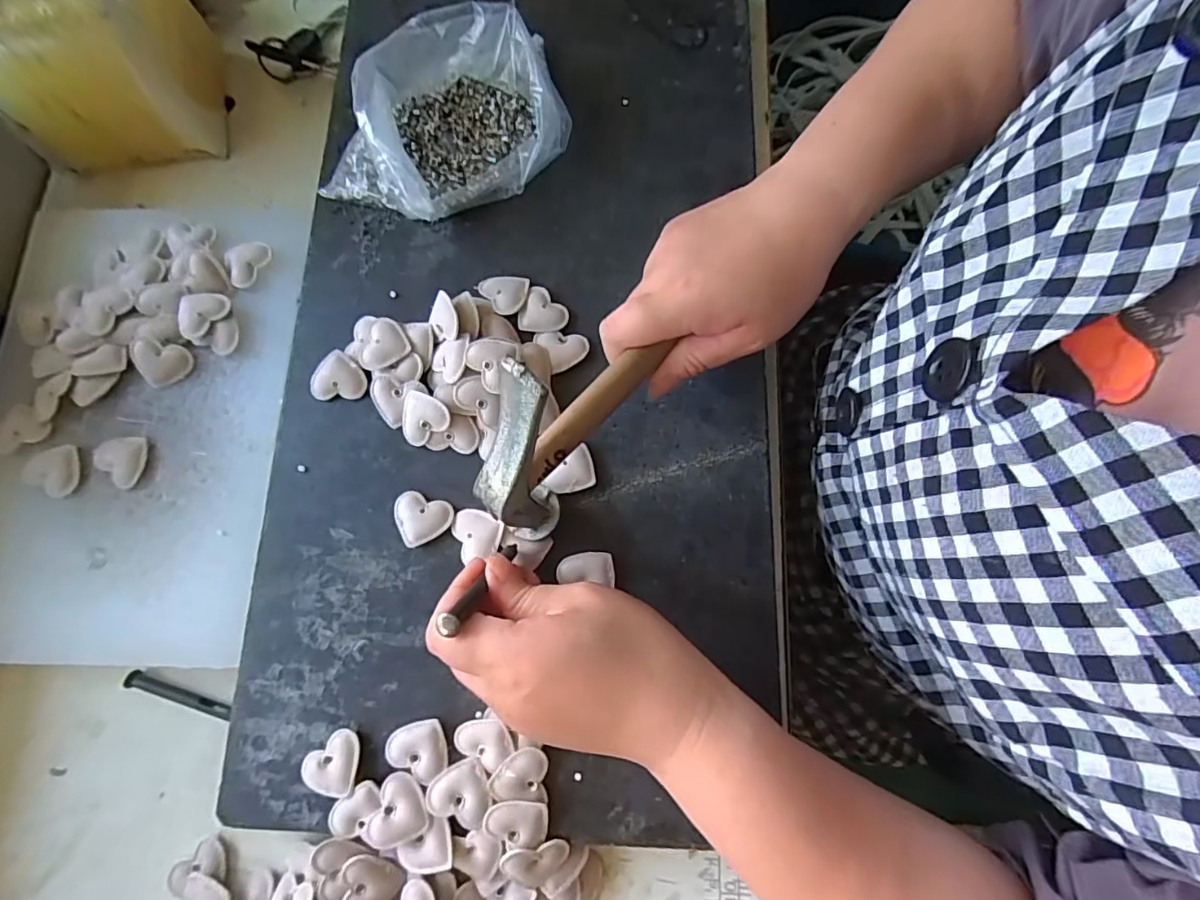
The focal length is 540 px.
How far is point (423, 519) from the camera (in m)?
0.31
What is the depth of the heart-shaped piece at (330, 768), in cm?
28.6
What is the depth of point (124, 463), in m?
0.33
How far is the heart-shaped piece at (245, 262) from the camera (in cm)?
35.9
